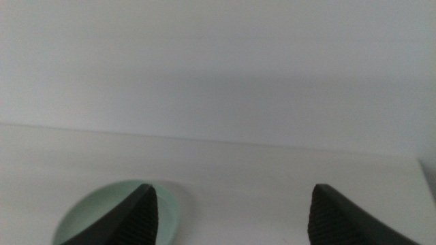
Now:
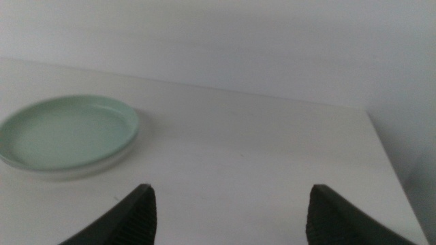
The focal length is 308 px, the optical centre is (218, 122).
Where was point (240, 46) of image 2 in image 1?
[274, 106]
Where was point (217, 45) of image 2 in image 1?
[250, 106]
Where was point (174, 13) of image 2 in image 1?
[204, 82]
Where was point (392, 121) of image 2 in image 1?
out of view
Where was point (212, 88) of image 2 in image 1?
[250, 147]
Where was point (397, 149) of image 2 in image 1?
out of view
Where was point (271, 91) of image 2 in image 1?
[310, 143]
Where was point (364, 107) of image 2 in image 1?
[413, 153]
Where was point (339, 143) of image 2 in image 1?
[388, 212]
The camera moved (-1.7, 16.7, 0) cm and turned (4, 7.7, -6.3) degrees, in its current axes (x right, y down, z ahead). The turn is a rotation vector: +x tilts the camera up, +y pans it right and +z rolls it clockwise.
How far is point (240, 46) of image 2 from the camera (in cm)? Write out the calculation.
Match in image 1: (274, 106)
Lens distortion: small
With the camera's turn undone = (274, 106) rotated by (-4, -7.7, 6.3) degrees = (232, 131)
Disparity in y = 131 − 46 = 85 px
Pixels from centre = 131 − 122 = 9 px
Depth = (focal length × move down − pixels from centre × move ahead) ÷ disparity = (308 × 16.7 − 9 × 0) ÷ 85 = (5143.6 − 0) ÷ 85 = 5143.6 ÷ 85 = 60.5 cm
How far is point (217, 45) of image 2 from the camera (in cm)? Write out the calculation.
Match in image 1: (250, 106)
Lens distortion: small
With the camera's turn undone = (250, 106) rotated by (-4, -7.7, 6.3) degrees = (209, 129)
Disparity in y = 129 − 45 = 84 px
Pixels from centre = 129 − 122 = 7 px
Depth = (focal length × move down − pixels from centre × move ahead) ÷ disparity = (308 × 16.7 − 7 × 0) ÷ 84 = (5143.6 − 0) ÷ 84 = 5143.6 ÷ 84 = 61.2 cm
